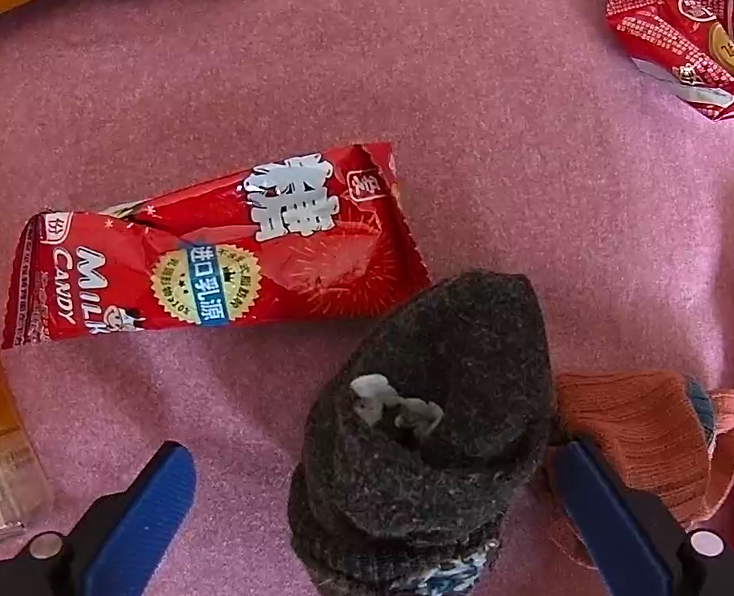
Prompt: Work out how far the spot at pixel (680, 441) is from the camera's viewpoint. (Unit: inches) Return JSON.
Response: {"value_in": 4}

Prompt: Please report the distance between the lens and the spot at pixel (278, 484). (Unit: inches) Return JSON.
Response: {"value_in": 5}

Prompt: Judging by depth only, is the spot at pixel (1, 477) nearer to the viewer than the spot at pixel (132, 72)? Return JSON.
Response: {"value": true}

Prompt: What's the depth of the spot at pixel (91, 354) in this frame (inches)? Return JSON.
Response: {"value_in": 5}

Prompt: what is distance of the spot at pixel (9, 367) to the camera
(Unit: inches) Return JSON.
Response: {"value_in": 4}

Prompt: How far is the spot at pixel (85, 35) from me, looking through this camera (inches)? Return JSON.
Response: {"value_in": 5}

